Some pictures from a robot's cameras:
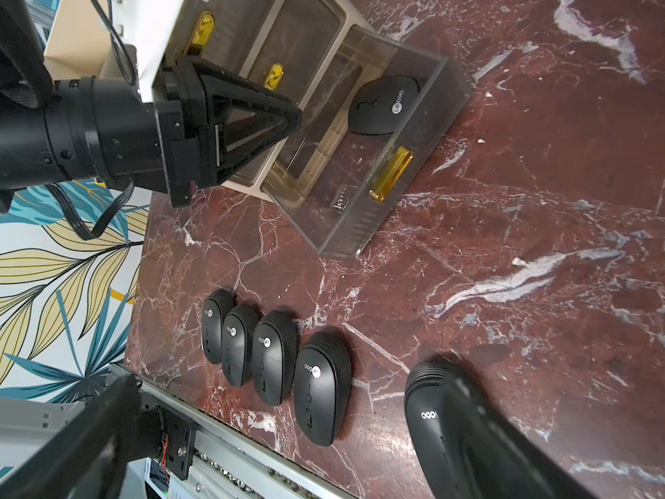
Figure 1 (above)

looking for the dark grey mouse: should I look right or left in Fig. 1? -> left
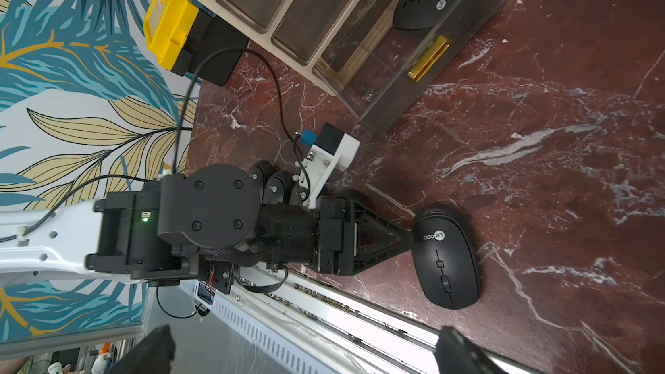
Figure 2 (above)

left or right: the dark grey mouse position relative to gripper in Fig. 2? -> right
